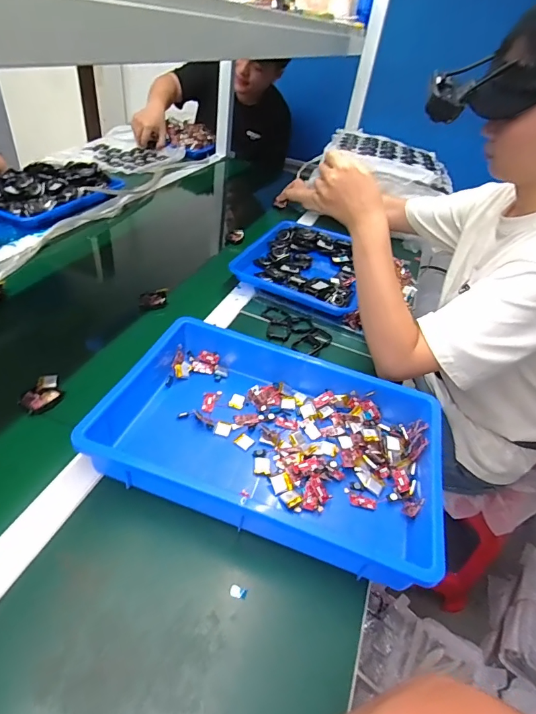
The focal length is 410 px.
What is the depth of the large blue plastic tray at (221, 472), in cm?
49.6
